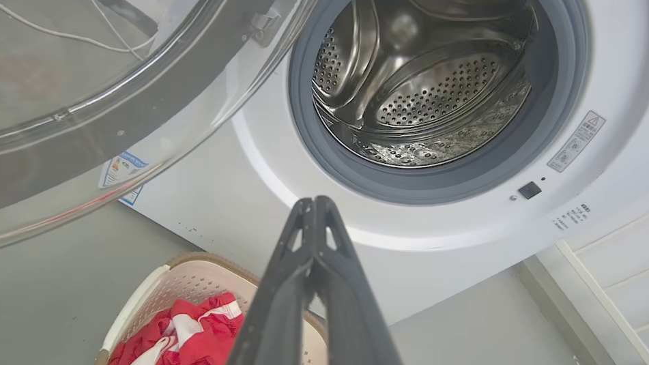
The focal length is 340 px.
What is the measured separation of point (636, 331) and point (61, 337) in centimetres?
176.0

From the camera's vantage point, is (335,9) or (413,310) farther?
(413,310)

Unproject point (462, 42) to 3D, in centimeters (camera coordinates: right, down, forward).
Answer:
(28.3, -28.9, 69.1)

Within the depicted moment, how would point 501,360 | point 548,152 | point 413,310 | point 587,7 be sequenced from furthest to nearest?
point 501,360 → point 413,310 → point 548,152 → point 587,7

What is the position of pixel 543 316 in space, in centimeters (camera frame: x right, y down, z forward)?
(99.0, 60.9, 148.5)

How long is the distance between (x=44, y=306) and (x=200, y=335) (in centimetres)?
23.4

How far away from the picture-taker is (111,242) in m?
0.550

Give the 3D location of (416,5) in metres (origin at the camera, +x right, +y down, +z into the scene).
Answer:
(0.186, -0.361, 0.681)

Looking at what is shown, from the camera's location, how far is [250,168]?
48.4 cm

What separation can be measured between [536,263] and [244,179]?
1.615m

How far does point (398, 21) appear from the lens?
711 mm

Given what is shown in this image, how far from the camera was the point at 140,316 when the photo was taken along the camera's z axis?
411 mm

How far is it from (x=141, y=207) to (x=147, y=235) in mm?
55

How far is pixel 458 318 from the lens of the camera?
3.491 ft

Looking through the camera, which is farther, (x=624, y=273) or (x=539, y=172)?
(x=624, y=273)

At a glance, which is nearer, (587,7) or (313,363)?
(587,7)

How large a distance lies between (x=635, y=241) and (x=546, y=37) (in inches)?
52.41

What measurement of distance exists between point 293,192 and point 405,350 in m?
0.568

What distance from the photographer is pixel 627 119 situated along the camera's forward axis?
38.4 centimetres

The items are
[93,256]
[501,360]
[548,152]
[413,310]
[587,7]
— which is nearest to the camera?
[587,7]

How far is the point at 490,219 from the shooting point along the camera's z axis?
505mm

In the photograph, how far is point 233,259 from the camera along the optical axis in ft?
2.017

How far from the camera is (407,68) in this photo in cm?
75.1
